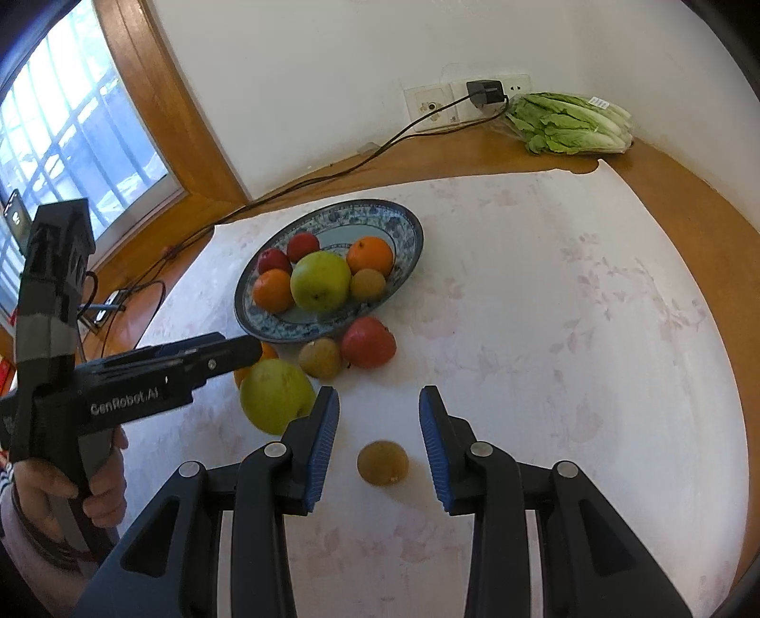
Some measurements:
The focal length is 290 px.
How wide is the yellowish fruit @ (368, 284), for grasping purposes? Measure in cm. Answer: Roughly 2.4 cm.
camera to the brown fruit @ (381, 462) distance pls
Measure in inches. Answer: Its depth is about 5.0 in.
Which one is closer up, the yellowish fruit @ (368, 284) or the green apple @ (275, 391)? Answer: I'd say the green apple.
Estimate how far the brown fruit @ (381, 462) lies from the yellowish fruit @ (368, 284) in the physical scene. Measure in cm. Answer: Just about 11.5 cm.
